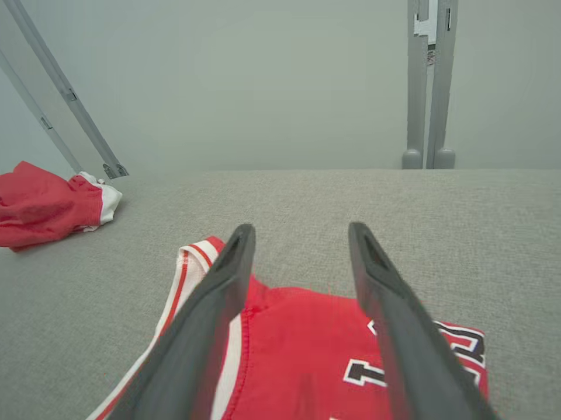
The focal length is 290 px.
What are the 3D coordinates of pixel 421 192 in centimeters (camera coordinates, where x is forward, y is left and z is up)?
(31.2, -15.6, 2.0)

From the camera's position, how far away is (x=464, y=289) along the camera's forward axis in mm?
203

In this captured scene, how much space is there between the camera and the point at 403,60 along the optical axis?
0.538m

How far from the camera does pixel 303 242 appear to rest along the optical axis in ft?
0.926

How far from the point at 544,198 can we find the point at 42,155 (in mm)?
1115

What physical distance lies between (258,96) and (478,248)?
1.945 ft

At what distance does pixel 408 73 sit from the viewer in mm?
549

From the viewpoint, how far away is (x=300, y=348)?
17.6 cm

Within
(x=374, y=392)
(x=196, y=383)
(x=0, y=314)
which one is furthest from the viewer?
(x=0, y=314)

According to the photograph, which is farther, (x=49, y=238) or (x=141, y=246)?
(x=49, y=238)

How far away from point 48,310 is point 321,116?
0.592m

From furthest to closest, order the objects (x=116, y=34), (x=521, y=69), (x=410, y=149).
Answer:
(x=116, y=34) → (x=410, y=149) → (x=521, y=69)

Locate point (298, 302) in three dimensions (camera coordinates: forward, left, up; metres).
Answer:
(0.194, -0.013, -0.063)

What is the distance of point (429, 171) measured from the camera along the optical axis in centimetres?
36.0

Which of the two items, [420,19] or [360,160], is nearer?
[420,19]

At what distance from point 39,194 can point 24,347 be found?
0.213 meters

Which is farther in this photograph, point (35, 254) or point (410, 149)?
point (410, 149)

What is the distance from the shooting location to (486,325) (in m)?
0.180

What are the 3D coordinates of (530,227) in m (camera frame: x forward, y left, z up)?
(0.235, -0.215, -0.015)

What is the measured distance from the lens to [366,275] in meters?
0.087

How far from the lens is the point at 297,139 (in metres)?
0.724

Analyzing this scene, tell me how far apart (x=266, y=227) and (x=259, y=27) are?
1.595 feet

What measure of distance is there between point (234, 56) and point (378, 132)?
1.215ft
